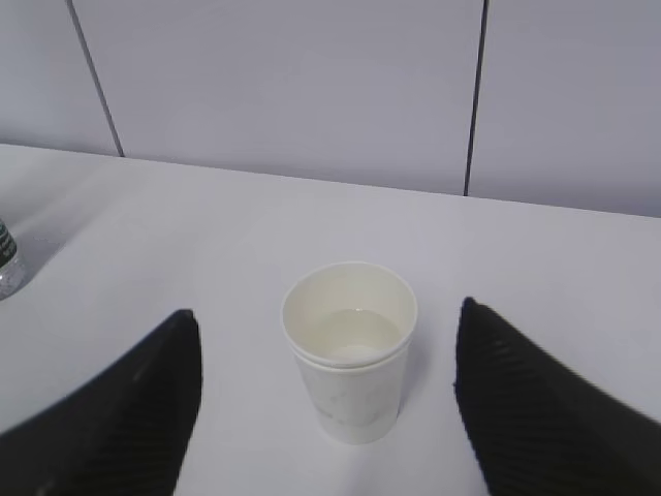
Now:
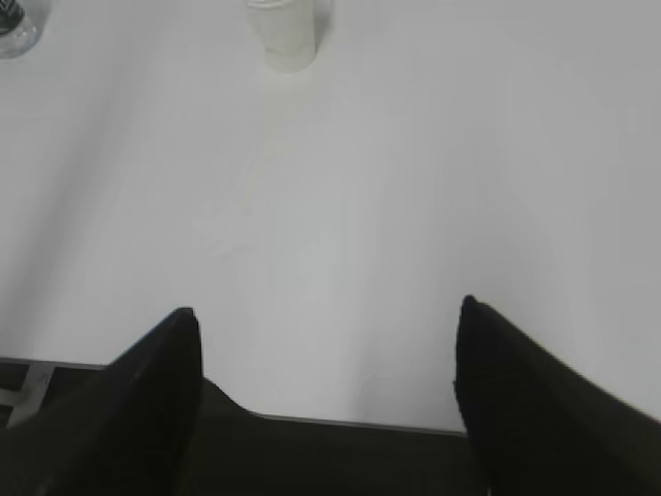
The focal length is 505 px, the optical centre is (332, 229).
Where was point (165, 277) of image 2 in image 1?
out of view
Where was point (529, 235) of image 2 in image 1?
out of view
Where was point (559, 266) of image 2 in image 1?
out of view
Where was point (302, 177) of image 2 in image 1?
out of view
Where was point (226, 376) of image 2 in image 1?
out of view
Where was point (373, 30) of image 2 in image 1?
hidden
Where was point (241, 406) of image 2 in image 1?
out of view
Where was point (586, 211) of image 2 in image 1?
out of view
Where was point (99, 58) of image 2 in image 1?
[79, 336]
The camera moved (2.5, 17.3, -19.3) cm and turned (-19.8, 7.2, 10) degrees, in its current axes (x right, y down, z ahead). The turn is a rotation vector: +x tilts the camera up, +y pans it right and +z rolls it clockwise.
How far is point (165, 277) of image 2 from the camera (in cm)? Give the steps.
Same point in image 1: out of view, so can't triangulate
Depth by eye ≈ 41.2 cm
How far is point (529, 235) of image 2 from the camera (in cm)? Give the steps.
Same point in image 1: out of view, so can't triangulate
Depth by eye ≈ 39.5 cm
